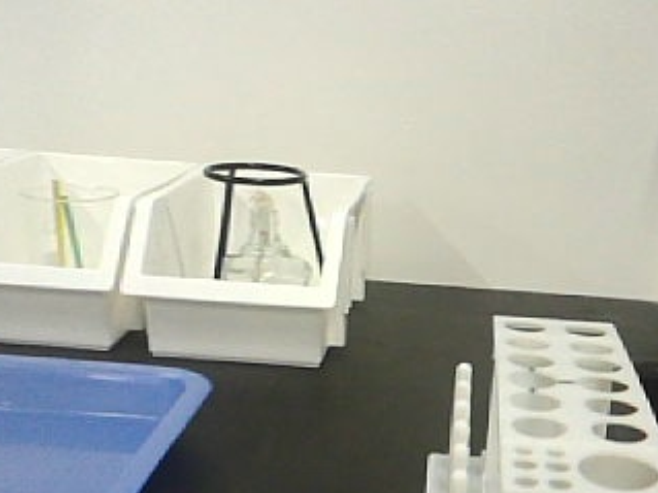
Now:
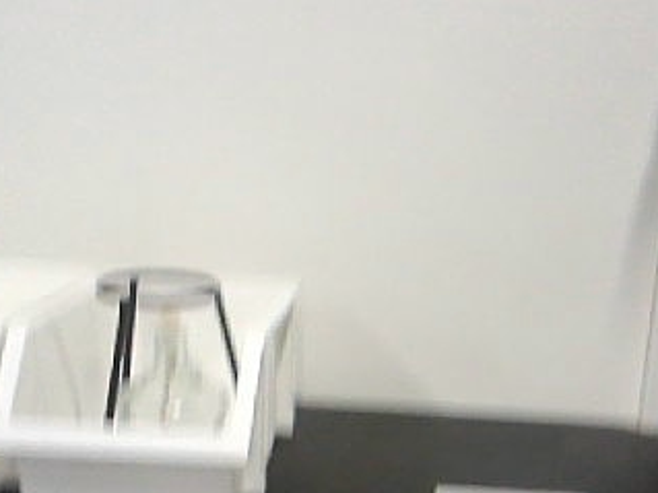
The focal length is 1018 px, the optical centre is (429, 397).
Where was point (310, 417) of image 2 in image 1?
[378, 288]
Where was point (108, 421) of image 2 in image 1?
[215, 279]
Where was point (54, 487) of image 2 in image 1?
[175, 327]
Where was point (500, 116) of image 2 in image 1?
[549, 25]
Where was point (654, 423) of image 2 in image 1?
out of view
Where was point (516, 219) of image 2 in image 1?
[561, 119]
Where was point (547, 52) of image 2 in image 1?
out of view
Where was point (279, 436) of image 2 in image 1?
[354, 299]
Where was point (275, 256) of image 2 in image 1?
[348, 152]
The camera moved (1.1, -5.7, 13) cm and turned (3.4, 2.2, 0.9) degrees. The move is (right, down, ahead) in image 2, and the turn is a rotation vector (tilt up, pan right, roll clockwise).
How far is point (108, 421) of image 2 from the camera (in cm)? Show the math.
In image 1: (215, 279)
Lens distortion: small
With the camera's turn undone = (215, 279) rotated by (-3.4, -2.2, -0.9) degrees = (174, 343)
Parallax in y = 343 - 421 = -78 px
Pixels from centre = 343 - 397 = -54 px
Depth = (focal length · move down - pixels from centre · move ahead) / parallax = (1018 · (-5.7) - (-54) · 13) / (-78) = (-5802.6 - (-702)) / (-78) = -5100.6 / (-78) = 65.4 cm
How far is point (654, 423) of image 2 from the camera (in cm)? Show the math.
In image 1: out of view, so can't triangulate
Depth by eye ≈ 86.7 cm
